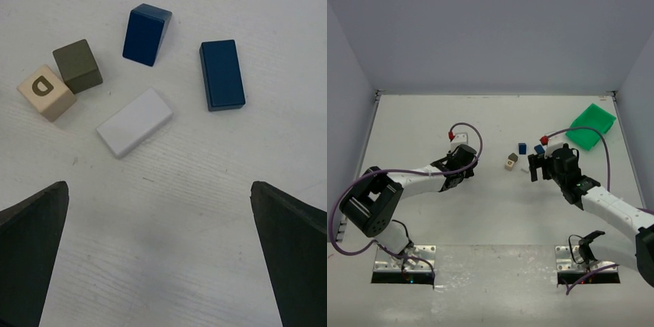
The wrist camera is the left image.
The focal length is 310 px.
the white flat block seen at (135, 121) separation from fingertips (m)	0.110
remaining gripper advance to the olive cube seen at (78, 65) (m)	0.118
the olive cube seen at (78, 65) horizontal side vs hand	left
